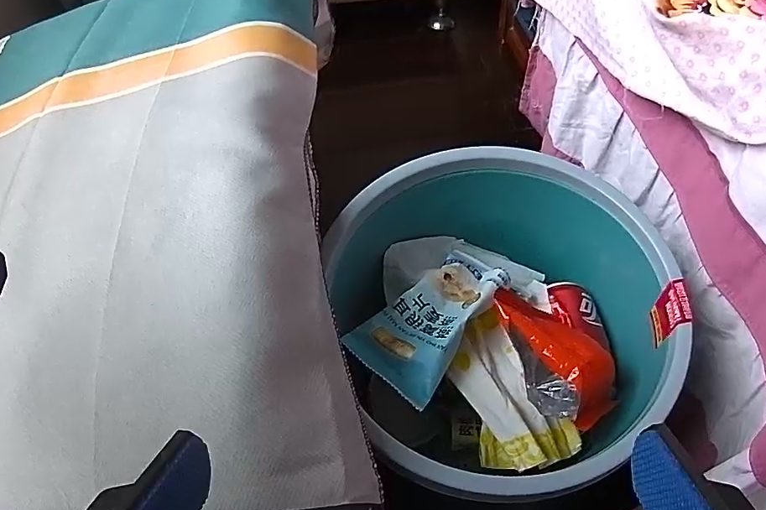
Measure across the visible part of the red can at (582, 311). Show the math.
Physical span ~ 5.4 cm
Edges: (548, 286), (604, 327)
Span in pixels = sqrt((604 - 548)**2 + (327 - 286)**2) = 69 px
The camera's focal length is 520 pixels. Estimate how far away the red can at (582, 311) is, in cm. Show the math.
Depth = focal length * physical span / span in pixels = 520 * 5.4 / 69 = 40.7 cm
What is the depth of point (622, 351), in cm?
36.9
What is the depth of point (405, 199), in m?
0.357
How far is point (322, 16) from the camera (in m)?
0.568
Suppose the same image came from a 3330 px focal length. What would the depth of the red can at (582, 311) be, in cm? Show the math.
Depth = focal length * physical span / span in pixels = 3330 * 5.4 / 69 = 260.6 cm
